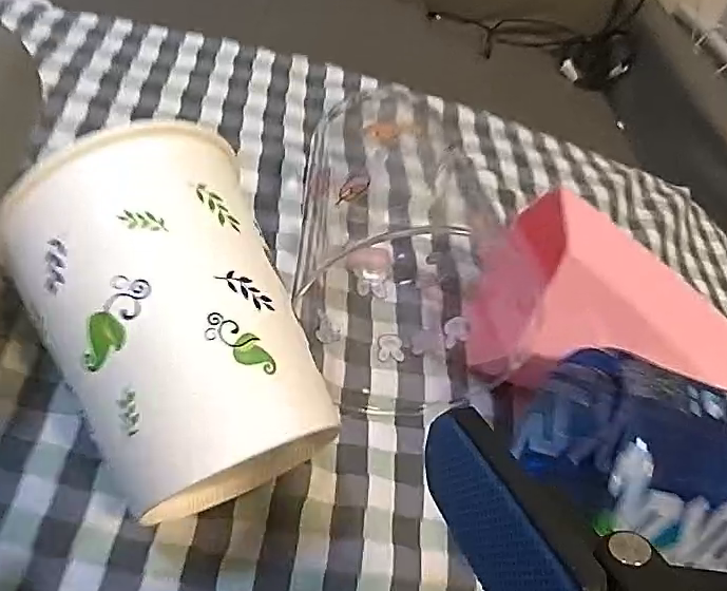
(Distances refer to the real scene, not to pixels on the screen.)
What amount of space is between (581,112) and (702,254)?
0.630m

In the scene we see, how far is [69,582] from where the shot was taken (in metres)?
0.135

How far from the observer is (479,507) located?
0.324ft

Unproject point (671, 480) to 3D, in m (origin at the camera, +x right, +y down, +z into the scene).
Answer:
(0.079, 0.046, 0.145)

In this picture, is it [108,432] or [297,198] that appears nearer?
[108,432]

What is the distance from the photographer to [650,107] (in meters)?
0.910

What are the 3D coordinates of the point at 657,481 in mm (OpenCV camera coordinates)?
(74, 45, 143)

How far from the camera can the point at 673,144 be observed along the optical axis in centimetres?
84.9

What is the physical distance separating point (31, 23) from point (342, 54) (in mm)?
545

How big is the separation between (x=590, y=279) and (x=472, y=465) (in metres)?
0.108

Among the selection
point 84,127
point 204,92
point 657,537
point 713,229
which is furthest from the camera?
point 713,229

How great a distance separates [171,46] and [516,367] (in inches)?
8.79

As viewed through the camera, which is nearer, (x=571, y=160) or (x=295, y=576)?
(x=295, y=576)

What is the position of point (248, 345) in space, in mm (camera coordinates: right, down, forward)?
(-23, 10, 132)

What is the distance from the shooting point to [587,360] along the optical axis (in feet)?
0.582

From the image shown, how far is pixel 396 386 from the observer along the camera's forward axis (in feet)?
0.696

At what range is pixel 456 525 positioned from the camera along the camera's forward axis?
4.19 inches

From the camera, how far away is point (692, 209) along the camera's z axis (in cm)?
38.8

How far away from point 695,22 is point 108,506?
4.417ft

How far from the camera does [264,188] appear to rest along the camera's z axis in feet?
0.821

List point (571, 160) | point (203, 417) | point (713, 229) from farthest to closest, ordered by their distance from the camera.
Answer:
point (713, 229)
point (571, 160)
point (203, 417)

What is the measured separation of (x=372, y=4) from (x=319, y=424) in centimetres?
89.4

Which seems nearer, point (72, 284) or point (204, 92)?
point (72, 284)
